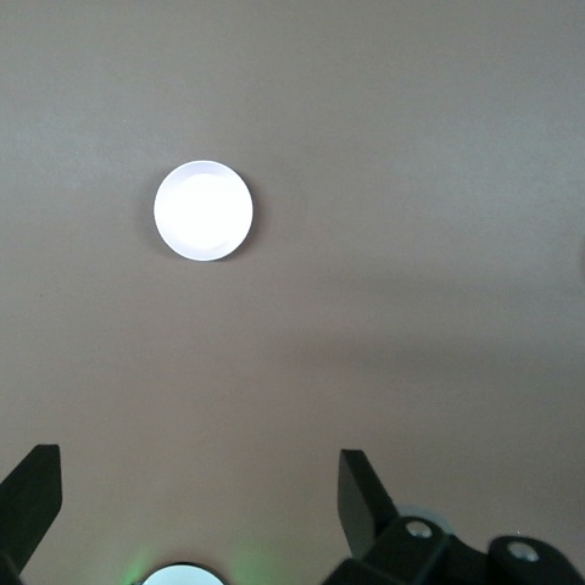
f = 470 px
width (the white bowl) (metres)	0.12
